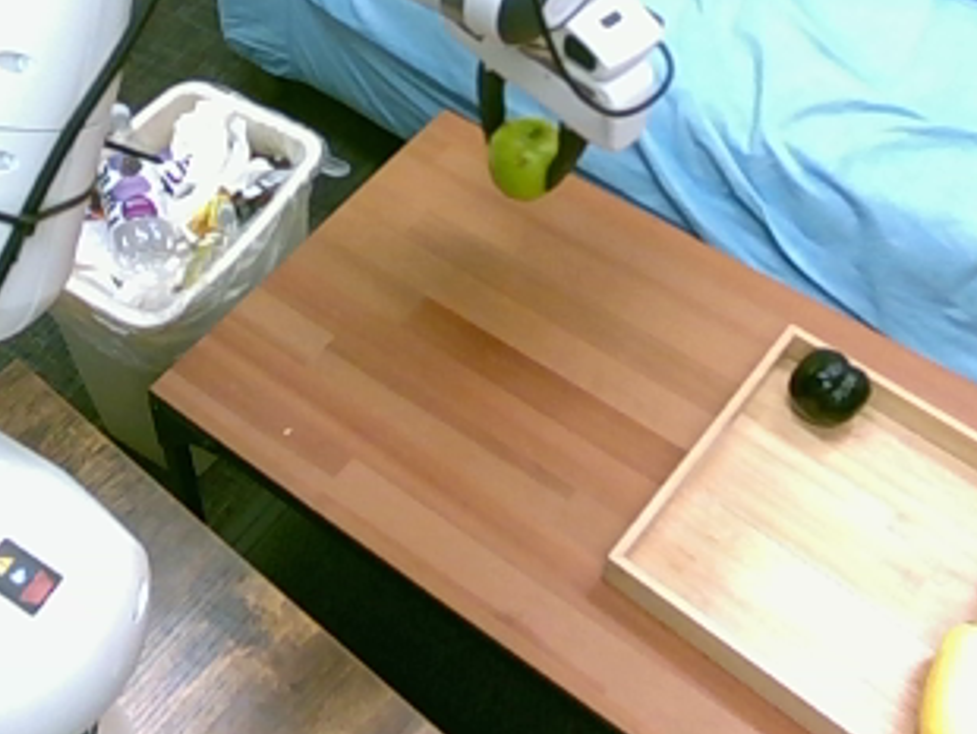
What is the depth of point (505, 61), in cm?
103.4
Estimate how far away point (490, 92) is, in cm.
108.9
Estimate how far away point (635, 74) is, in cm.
94.4
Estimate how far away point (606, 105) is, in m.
0.947
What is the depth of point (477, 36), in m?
1.050
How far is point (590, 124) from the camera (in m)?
0.983
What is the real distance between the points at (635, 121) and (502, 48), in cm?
12.9
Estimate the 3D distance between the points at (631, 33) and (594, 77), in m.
0.042
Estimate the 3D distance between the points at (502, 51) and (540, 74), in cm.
4.3
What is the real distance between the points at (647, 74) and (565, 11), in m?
0.132
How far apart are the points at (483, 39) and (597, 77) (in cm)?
14.2
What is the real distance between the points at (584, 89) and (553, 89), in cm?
3.4
